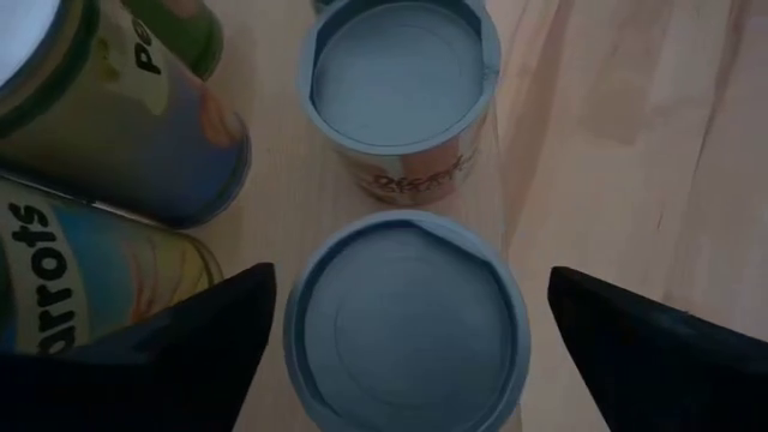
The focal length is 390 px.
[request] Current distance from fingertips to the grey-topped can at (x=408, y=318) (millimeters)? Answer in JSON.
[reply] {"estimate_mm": 13}
